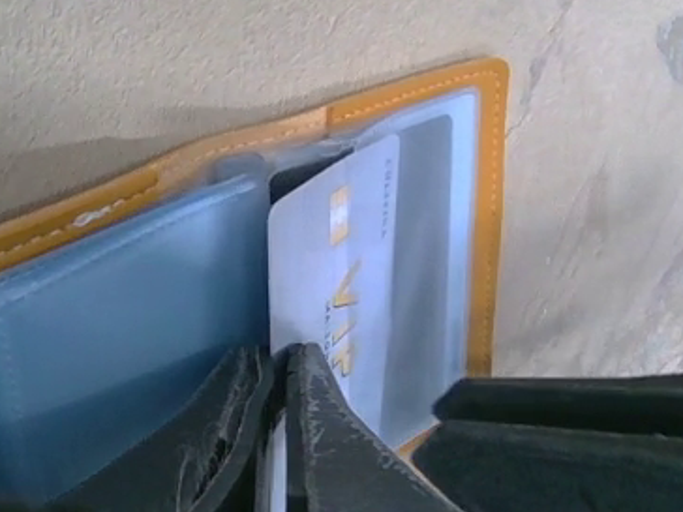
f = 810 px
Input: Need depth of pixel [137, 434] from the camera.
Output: ~15.1 centimeters
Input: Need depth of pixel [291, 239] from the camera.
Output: ~15.4 centimeters
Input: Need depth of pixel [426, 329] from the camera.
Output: ~21.0 centimeters
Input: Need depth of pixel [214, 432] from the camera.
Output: ~9.8 centimeters
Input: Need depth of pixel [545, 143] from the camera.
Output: ~22.9 centimeters
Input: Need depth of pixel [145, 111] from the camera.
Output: ~13.7 centimeters
